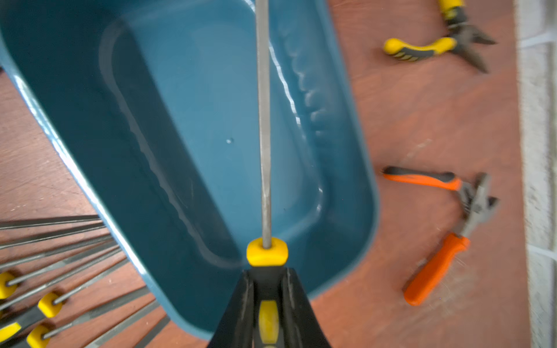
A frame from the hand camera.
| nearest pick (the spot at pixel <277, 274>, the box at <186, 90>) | The spot at pixel <277, 274> |
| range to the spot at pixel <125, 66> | 148 millimetres |
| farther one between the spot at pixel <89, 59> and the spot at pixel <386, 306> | The spot at pixel <386, 306> |
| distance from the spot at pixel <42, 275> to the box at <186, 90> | 187 millimetres |
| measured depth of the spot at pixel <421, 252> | 265 millimetres |
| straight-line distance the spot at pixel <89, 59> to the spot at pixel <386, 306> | 396 millimetres |
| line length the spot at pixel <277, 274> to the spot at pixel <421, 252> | 285 millimetres |
